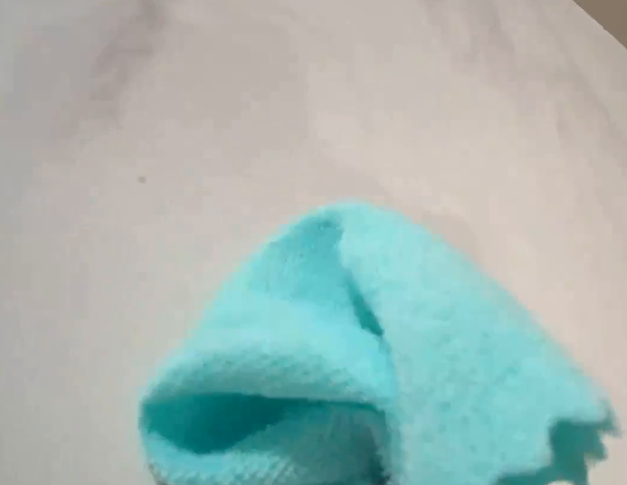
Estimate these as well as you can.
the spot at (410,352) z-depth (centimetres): 9.1
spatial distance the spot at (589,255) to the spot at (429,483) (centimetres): 22.7
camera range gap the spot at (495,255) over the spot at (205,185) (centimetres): 4.3
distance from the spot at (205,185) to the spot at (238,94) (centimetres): 5.5
